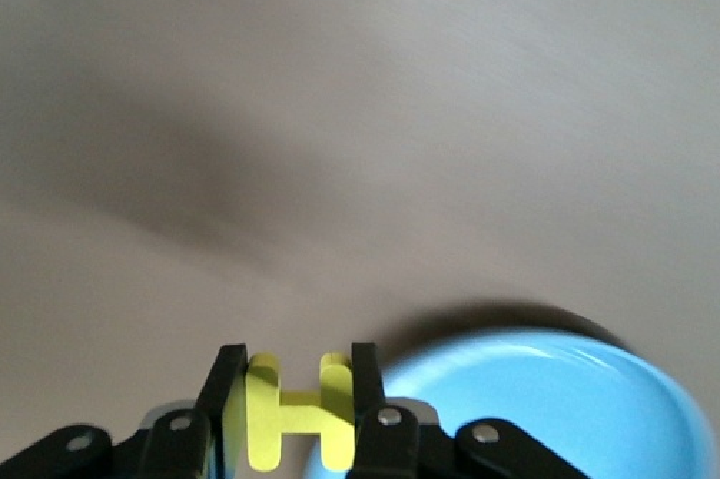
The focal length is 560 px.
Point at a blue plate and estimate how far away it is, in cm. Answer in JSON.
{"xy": [594, 402], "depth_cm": 27.6}
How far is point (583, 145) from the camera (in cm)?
23.8
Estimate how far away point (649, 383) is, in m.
0.264
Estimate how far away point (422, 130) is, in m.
0.234
